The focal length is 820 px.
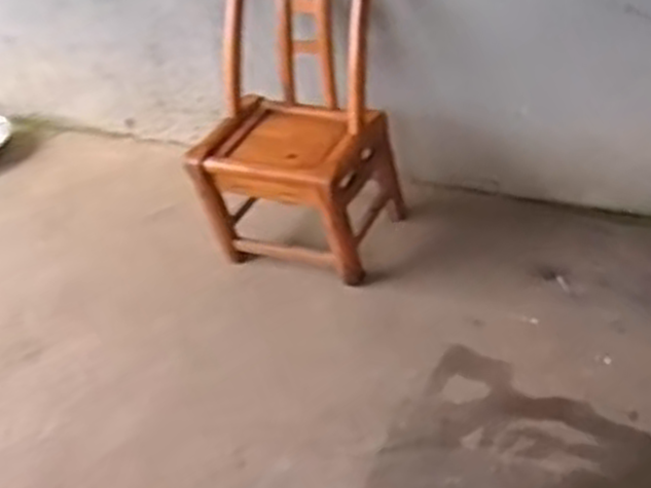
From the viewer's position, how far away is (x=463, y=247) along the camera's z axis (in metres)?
2.08

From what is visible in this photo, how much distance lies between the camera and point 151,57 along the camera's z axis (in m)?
2.45

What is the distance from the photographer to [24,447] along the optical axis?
1.92 m

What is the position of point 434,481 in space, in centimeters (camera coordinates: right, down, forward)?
(20.8, 43.6, 154.6)

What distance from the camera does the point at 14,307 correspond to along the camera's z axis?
2.23 meters

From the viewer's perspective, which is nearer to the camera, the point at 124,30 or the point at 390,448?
the point at 390,448

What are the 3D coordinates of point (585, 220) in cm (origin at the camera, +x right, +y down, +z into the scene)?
(67.2, -5.7, 204.6)

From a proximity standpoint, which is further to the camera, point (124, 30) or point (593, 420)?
point (124, 30)

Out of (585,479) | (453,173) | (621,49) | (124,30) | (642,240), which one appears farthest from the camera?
(124,30)

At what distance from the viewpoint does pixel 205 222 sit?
2.23 meters

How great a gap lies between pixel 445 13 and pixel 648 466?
42.85 inches

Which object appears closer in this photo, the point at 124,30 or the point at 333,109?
the point at 333,109

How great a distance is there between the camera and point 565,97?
1.91 m

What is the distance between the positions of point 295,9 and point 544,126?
26.20 inches

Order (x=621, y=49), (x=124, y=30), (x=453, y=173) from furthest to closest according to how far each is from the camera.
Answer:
1. (x=124, y=30)
2. (x=453, y=173)
3. (x=621, y=49)

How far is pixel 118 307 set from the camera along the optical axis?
2.13 meters

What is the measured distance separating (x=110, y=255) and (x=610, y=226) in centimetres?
126.7

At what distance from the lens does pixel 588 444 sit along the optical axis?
62.37 inches

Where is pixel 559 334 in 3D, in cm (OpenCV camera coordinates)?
(53.2, 20.9, 181.9)

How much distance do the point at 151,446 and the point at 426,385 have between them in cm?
56.3

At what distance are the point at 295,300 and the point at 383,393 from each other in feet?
1.07

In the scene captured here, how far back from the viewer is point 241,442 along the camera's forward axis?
1.79 m

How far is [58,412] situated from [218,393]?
0.33m
